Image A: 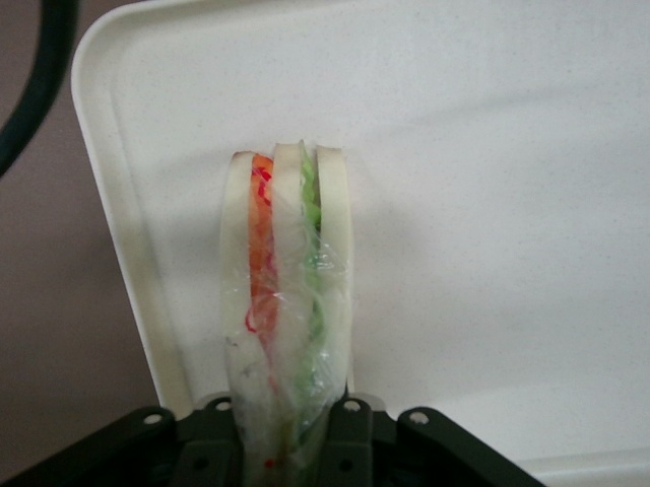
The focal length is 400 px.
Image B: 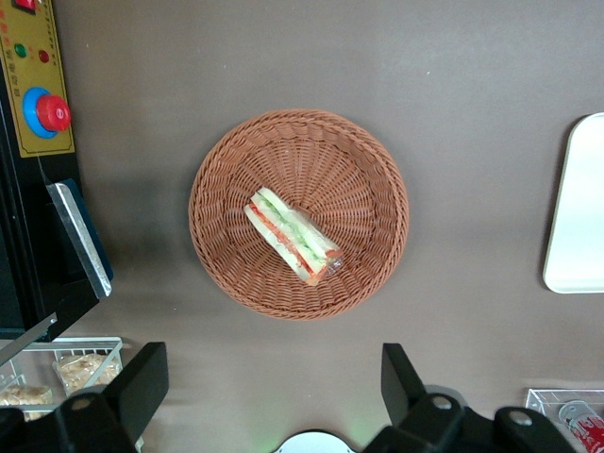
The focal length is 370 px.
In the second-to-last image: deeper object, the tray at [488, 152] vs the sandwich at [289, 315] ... the tray
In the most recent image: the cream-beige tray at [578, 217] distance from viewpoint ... 52.8 centimetres
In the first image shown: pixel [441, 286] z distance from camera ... 19.3 centimetres
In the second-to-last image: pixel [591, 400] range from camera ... 20.5 centimetres
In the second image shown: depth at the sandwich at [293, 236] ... 45.7 centimetres
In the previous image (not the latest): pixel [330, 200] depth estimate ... 14.7 centimetres
